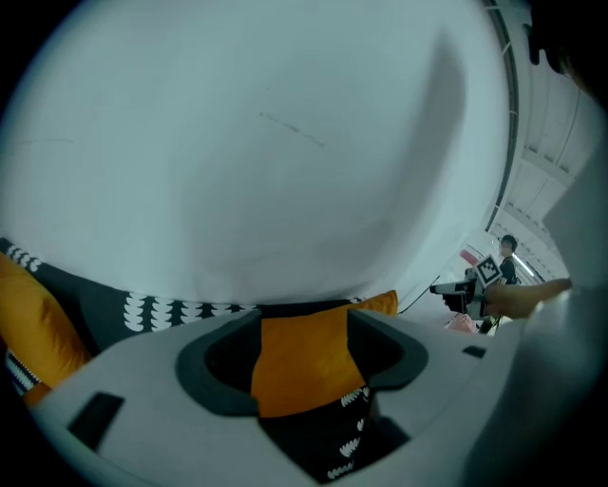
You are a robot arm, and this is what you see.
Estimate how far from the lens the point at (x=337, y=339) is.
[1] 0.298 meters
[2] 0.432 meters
[1]

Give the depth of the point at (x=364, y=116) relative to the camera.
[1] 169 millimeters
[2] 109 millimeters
[1]

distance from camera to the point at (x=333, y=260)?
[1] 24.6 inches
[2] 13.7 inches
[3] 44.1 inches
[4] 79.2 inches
[2]

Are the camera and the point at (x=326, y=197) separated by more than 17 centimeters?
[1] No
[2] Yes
[2]

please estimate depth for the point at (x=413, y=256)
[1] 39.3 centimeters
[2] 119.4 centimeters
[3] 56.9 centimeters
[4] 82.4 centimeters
[3]

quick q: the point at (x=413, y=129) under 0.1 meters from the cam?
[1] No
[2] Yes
[1]

